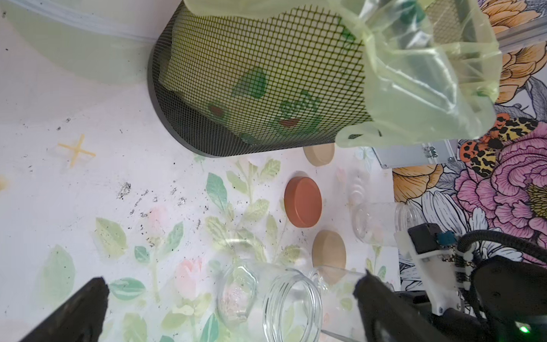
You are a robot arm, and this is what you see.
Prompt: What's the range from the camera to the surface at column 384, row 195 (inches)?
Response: 28.9

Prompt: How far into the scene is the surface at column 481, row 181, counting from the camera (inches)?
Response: 29.1

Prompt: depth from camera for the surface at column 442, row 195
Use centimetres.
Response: 78.5

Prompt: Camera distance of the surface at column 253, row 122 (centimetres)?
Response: 25.3

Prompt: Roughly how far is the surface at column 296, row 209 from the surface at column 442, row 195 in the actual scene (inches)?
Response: 21.3

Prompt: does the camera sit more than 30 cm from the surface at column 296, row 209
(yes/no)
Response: Yes

